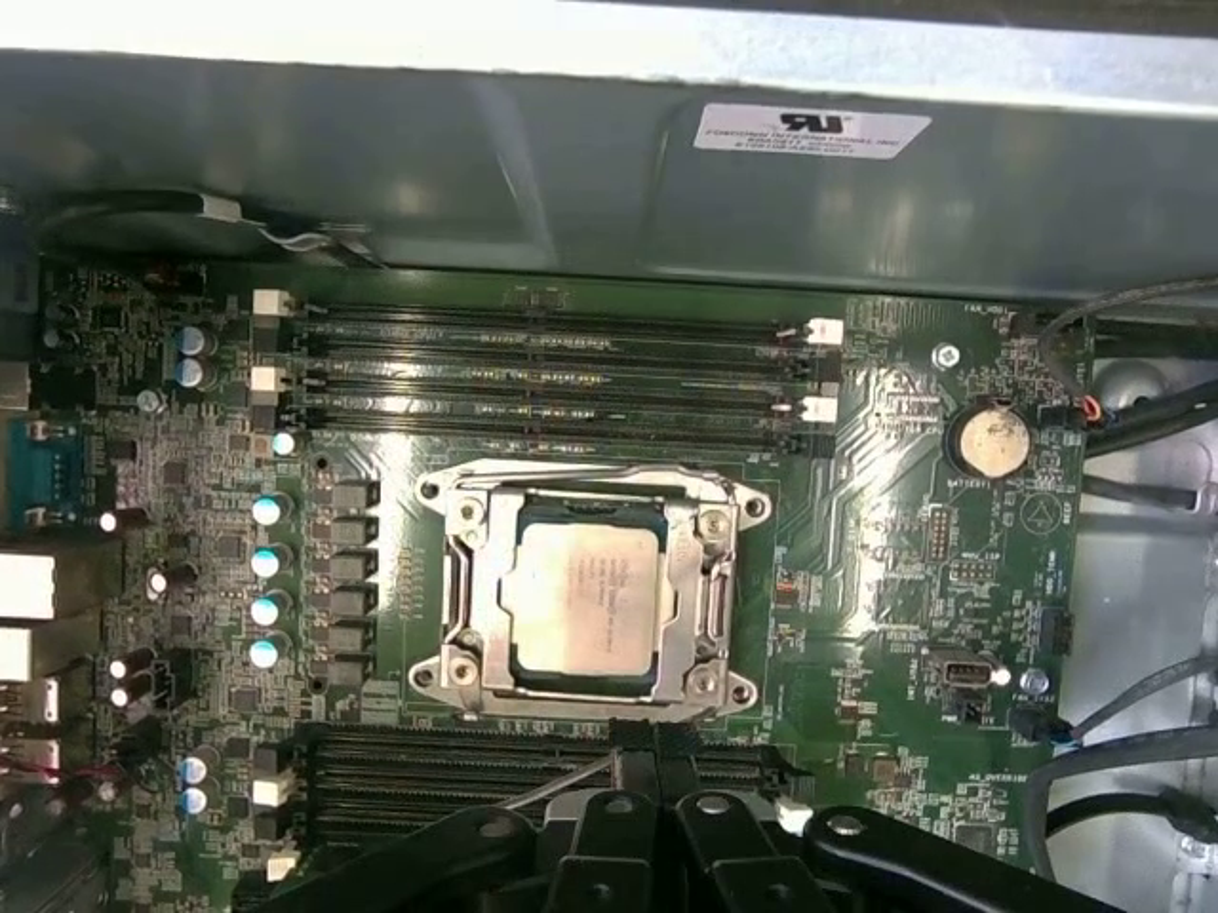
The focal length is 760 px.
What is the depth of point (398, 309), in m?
0.21
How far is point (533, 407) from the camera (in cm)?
21.8
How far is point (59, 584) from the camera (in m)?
0.20
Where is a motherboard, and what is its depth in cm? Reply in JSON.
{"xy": [400, 527], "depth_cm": 22.2}
